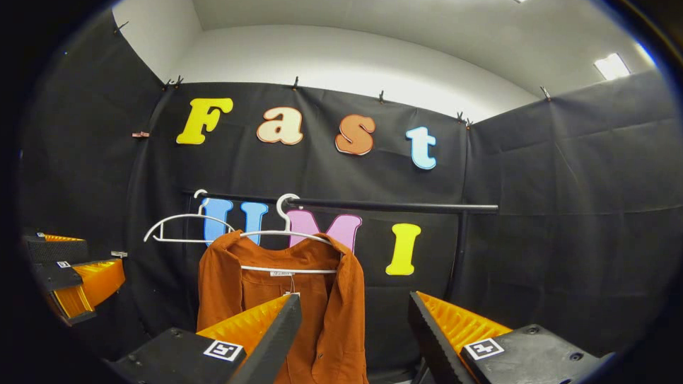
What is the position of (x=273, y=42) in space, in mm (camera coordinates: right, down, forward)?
(-556, -1335, 1366)

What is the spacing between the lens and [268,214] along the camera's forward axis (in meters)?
0.920

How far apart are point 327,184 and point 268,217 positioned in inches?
12.14

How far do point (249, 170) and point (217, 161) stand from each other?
16.9cm

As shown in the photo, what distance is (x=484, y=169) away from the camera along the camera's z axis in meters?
1.125

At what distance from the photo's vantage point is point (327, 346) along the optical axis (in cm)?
41.5

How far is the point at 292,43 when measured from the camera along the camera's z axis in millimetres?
1408

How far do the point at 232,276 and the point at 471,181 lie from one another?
1303 millimetres

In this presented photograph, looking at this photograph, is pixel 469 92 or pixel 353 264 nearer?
pixel 353 264

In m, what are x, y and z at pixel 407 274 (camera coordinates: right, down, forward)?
(0.313, 0.447, 0.987)

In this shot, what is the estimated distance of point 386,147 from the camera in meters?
1.127

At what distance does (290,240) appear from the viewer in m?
0.914

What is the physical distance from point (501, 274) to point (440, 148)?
2.823 feet

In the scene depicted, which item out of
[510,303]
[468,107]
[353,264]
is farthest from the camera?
[468,107]

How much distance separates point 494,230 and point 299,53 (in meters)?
1.839

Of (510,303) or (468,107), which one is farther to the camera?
(468,107)

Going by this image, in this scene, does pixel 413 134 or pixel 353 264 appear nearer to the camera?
pixel 353 264

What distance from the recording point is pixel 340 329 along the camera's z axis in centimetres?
42.2

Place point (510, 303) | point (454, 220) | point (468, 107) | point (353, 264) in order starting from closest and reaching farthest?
point (353, 264)
point (510, 303)
point (454, 220)
point (468, 107)

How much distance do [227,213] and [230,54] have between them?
135.5cm

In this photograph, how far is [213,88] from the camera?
96.0 cm

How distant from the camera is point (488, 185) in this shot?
41.68 inches

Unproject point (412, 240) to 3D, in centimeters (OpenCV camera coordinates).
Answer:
(34.0, 26.3, 102.8)
